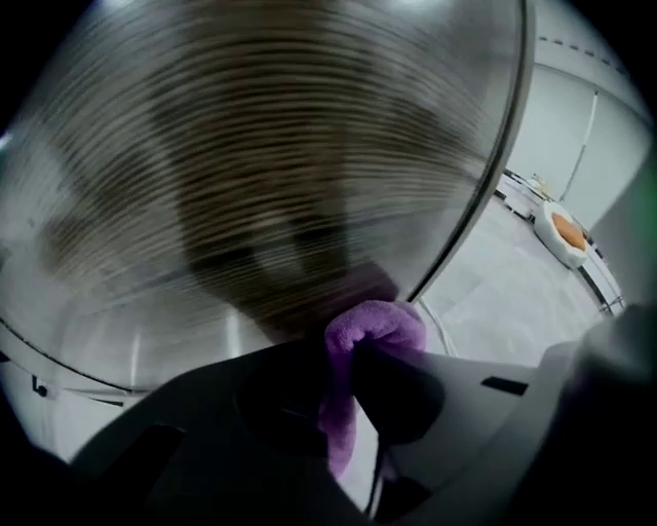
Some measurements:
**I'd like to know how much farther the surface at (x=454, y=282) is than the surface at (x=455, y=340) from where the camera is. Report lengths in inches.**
5.8in

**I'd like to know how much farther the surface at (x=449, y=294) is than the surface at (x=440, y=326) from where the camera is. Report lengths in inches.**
3.0in

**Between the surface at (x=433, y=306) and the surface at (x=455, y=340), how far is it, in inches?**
4.6in

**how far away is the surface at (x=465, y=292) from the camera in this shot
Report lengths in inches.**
17.9in

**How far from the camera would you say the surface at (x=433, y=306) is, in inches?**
16.2in

